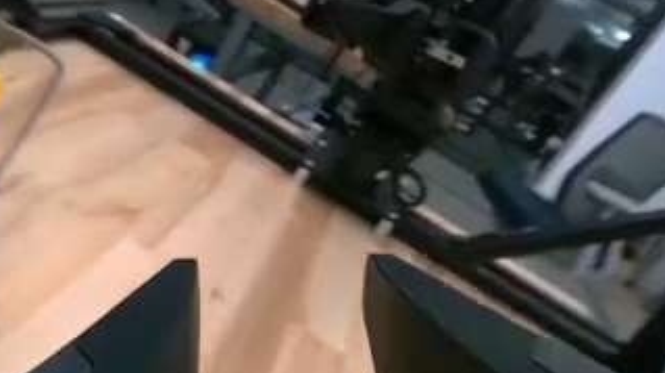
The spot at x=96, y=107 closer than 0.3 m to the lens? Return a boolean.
false

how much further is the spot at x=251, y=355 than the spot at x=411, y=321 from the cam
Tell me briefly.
Around 0.336 m, I think.

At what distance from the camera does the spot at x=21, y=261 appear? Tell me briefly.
0.366 m.

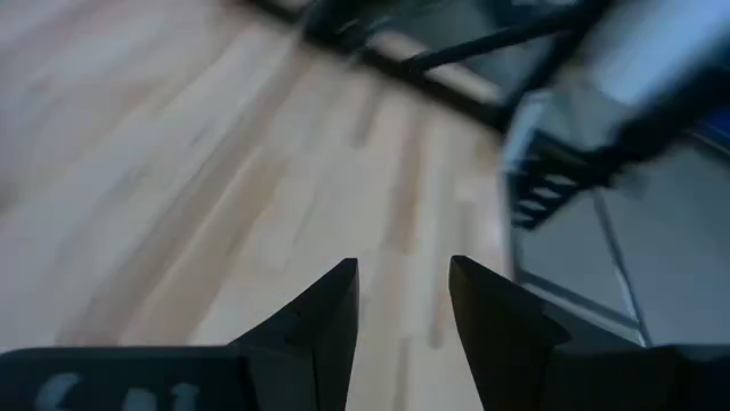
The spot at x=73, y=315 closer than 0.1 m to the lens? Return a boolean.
false

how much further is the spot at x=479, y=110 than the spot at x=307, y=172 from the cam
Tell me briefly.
Around 0.264 m, I think.

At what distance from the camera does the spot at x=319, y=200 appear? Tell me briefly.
0.433 m.

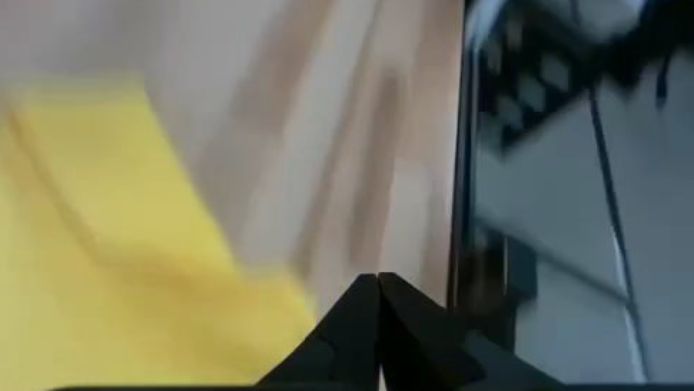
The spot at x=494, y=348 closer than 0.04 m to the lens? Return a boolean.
false

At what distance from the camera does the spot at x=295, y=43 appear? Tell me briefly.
0.360 m.

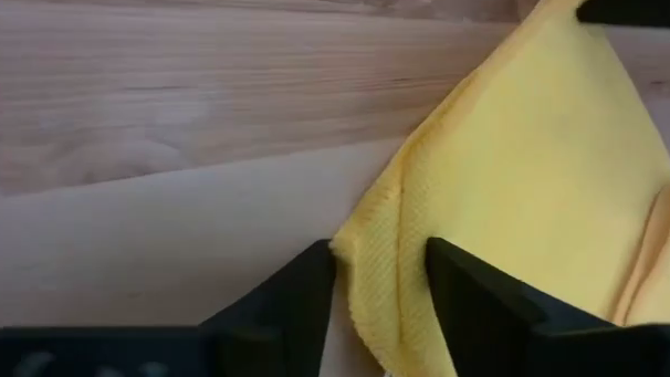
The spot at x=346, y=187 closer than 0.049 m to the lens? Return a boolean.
false

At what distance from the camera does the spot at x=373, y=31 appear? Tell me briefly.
0.123 m.

